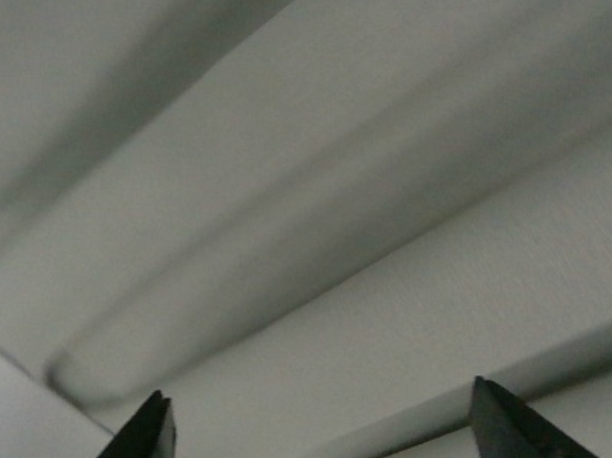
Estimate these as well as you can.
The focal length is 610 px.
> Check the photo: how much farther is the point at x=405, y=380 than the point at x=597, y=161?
6.1 centimetres.
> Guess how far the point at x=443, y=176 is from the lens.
27.3 centimetres.
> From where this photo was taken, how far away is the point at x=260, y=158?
24.2 centimetres.
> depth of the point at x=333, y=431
33.1 centimetres.
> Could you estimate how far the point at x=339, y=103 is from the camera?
22.5 centimetres.
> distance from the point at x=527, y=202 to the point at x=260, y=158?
10.7 centimetres.
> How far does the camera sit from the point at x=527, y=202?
25.1 centimetres.
